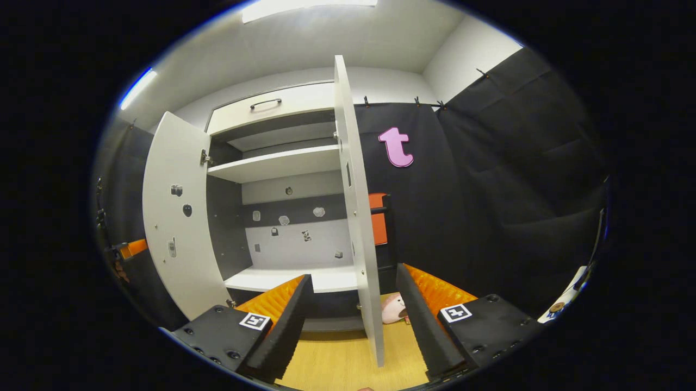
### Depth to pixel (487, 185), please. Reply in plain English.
Pixel (487, 185) sits 686 mm from the camera.

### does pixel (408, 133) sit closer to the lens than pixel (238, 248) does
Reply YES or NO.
NO

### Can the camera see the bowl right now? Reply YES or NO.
NO

